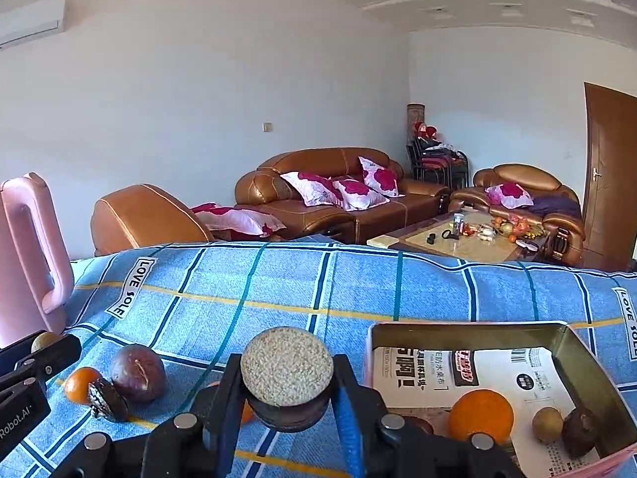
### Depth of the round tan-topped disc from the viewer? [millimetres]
103 mm.

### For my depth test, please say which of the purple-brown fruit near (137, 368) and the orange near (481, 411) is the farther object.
The purple-brown fruit.

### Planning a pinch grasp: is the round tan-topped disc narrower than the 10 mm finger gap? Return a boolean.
False

